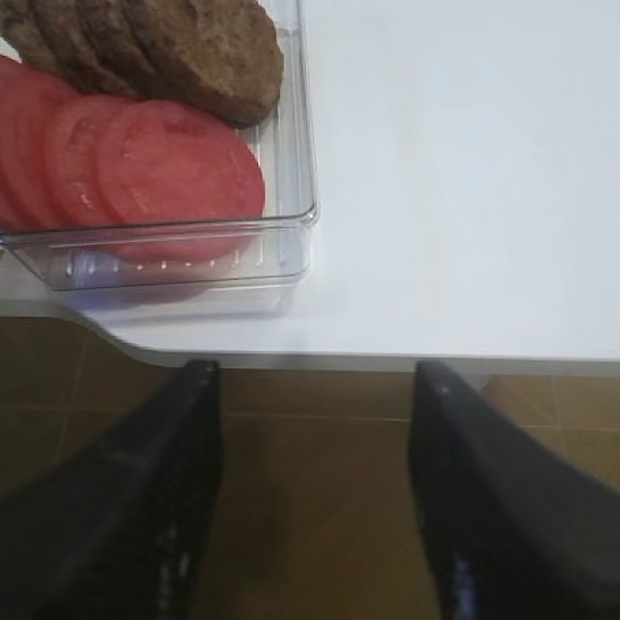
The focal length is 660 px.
Based on the hand-eye camera, up or down to aim at the round red slice at (79, 123)? Use a full sentence.
Answer:
In the gripper's camera frame, the direction toward the round red slice at (79, 123) is up.
lateral delta fingertips to the round red slice at (79, 123)
(Unit: metres) Use a full sentence.
Answer:
Seen from the wrist camera, the round red slice at (79, 123) is offset from the fingertips by 0.103 m to the left.
How much more must the gripper move forward for its fingers to be level with the round red slice at (79, 123)? (Unit: metres) Use a full sentence.
Answer:
Along the gripper's pointing direction, the round red slice at (79, 123) lies ahead of the fingertips by 0.192 m.
